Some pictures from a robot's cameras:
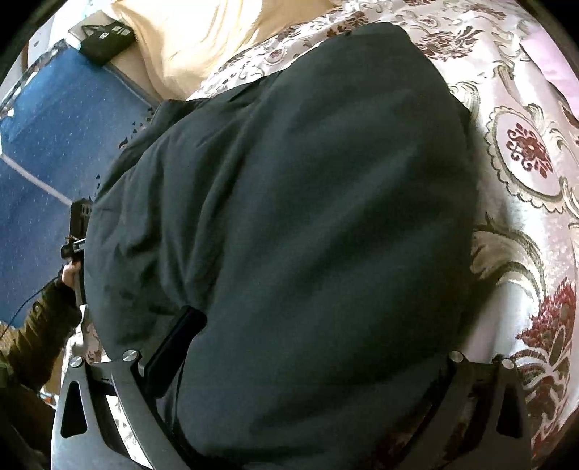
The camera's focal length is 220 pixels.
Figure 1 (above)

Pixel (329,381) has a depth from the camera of 6.0 centimeters.
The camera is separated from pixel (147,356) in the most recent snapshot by 6.5 centimeters.
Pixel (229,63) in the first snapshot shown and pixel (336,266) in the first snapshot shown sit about 90.1 centimeters from each other.
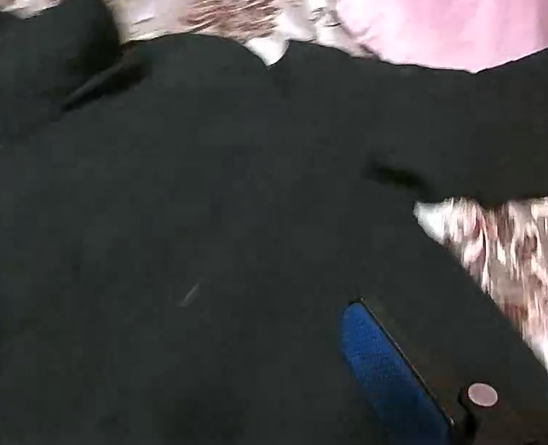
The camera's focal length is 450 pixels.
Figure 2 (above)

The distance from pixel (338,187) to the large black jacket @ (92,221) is 17.3 centimeters.
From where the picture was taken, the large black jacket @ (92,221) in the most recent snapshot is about 27.1 centimeters away.
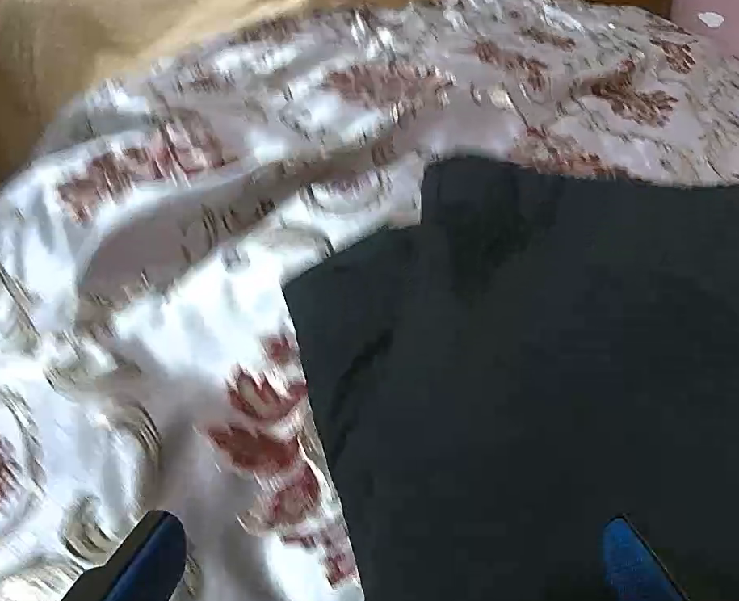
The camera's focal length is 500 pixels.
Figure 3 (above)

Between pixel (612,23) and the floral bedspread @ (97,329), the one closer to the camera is the floral bedspread @ (97,329).
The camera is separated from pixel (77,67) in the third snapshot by 75.1 centimeters.
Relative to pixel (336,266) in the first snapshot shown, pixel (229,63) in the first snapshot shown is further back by 53.0 centimeters.
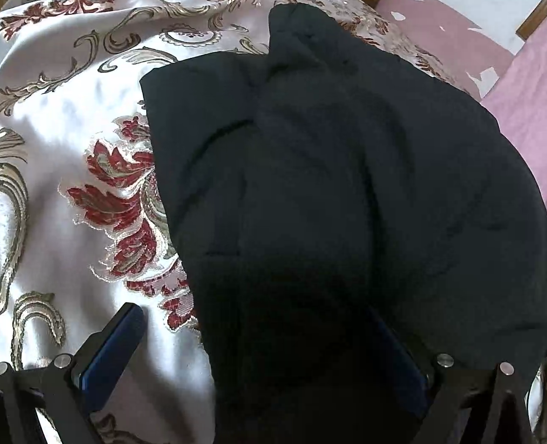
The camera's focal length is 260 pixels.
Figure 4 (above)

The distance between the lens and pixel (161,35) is 18.7 centimeters.
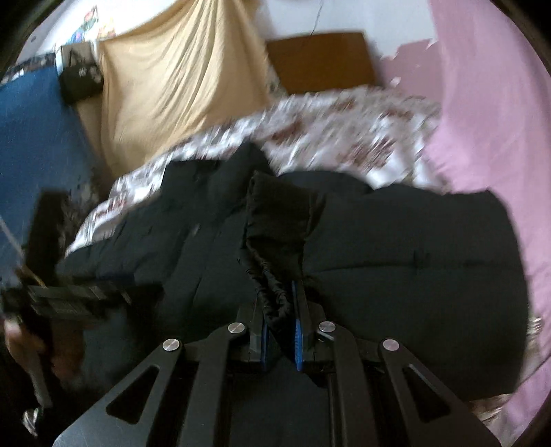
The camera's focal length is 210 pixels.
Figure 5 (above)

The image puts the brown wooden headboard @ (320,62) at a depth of 106.7 centimeters.
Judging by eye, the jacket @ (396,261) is 15.5 centimeters from the camera.
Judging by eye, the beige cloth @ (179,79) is 93.4 centimeters from the camera.
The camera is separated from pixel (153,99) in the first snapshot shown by 101.0 centimeters.
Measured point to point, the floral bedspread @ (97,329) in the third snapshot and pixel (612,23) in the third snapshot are 132.6 centimeters apart.
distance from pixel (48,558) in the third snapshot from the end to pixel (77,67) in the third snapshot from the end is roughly 92.3 centimeters
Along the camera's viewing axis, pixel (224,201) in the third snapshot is 31.5 centimeters out.
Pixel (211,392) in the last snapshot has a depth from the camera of 4.4 centimeters.
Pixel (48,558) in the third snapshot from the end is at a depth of 14.7 centimeters.
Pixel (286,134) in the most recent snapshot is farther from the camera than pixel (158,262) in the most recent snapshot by 33.7 centimeters.
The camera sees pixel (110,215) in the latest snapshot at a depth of 48.5 centimeters.
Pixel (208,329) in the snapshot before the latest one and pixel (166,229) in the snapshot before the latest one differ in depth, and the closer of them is pixel (208,329) in the snapshot before the latest one.
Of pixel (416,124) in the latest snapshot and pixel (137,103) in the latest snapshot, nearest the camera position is pixel (416,124) in the latest snapshot.
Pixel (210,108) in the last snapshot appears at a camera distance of 95.9 centimeters.
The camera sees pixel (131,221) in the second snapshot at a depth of 27.7 centimeters.
